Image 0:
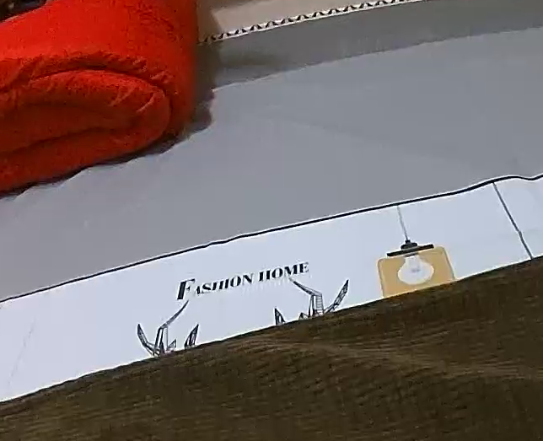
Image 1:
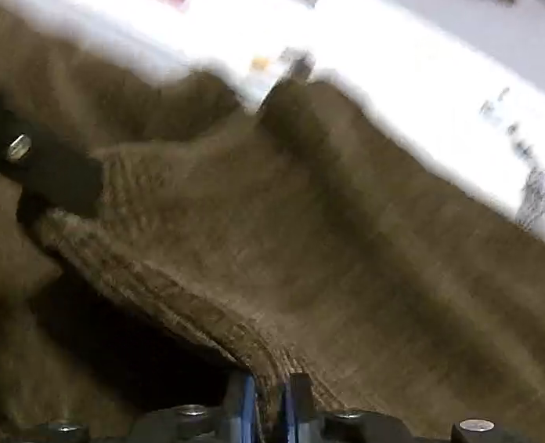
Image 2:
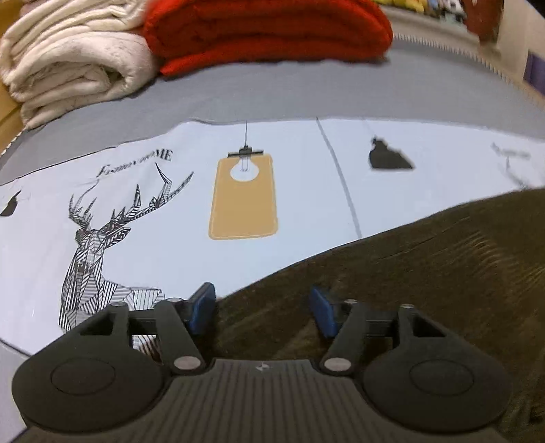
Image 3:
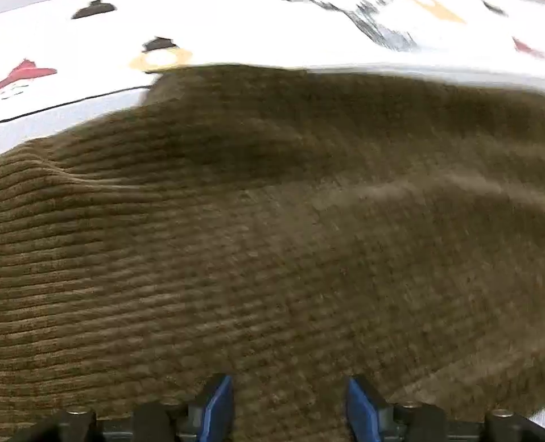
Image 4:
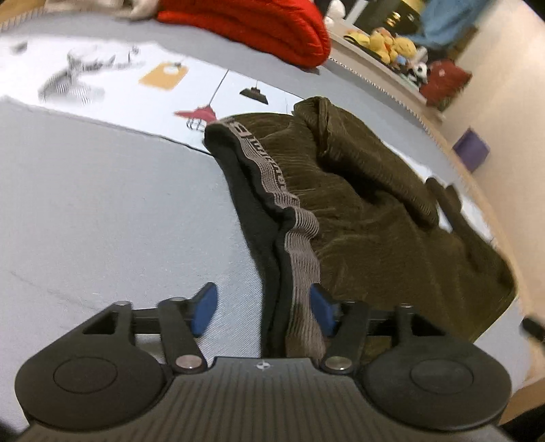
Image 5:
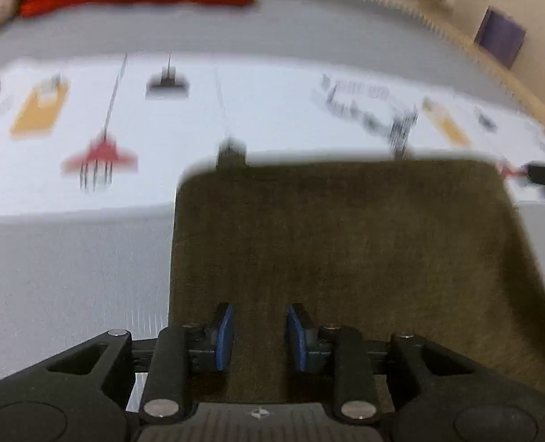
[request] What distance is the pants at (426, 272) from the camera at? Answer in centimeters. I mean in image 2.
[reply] 15.5
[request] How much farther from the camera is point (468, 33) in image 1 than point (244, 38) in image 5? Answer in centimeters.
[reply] 14.9
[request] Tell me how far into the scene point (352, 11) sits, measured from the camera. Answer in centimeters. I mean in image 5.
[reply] 91.2
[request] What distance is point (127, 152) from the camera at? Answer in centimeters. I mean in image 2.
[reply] 32.3
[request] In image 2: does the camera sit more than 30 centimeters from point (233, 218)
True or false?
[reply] False
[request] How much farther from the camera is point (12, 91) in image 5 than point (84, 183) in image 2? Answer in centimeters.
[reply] 6.4
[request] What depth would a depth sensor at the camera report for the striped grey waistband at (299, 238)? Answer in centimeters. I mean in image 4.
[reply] 23.0
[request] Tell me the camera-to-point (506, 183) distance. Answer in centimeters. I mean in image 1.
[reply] 46.4
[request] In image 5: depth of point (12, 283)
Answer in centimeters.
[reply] 20.2
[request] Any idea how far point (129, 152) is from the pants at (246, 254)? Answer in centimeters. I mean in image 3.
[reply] 8.5
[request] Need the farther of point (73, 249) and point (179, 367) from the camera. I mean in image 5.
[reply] point (73, 249)
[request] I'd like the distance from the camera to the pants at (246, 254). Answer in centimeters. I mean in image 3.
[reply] 18.5
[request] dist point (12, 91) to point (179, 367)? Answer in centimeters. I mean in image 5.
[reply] 50.4
